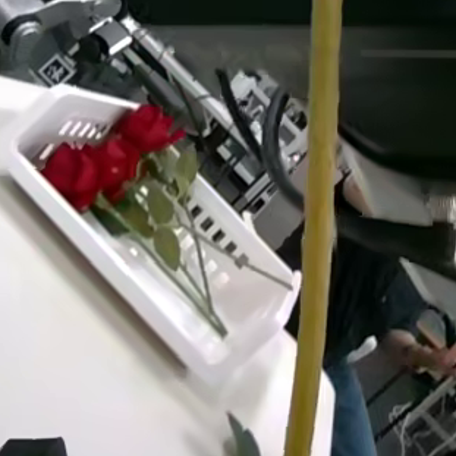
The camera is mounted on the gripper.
Which edge of the photo, left or right, is the red rose at <148, 128> nearer to? -> left
With the camera held level facing north, which way from centre lies the red flower at <116, 163>, east or west? -> west
